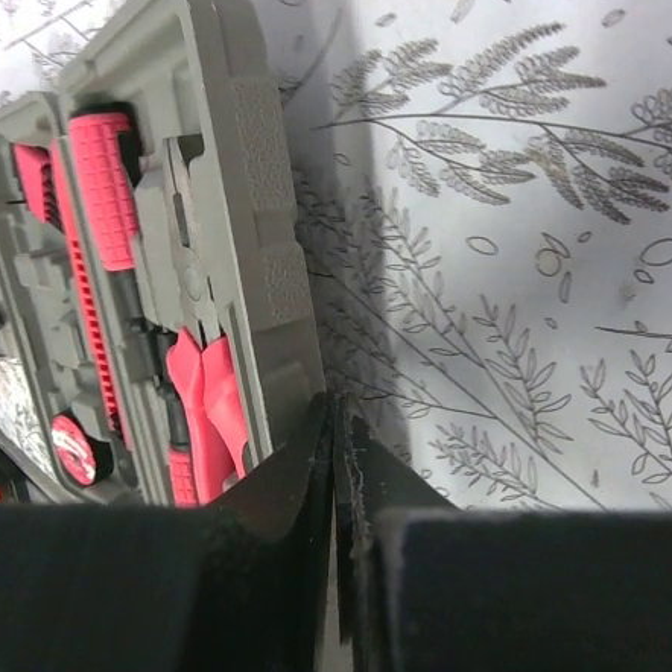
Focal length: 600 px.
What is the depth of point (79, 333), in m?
0.290
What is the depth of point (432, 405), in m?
0.166
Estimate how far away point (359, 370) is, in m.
0.181
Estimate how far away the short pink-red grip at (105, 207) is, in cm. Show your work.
Real size ≈ 5.4 cm
Edges: (99, 115), (109, 269)
Apparent size = sqrt((109 - 99)^2 + (269 - 115)^2) = 154 px
Depth = focal length * real size / apparent size = 600 * 5.4 / 154 = 21.0 cm
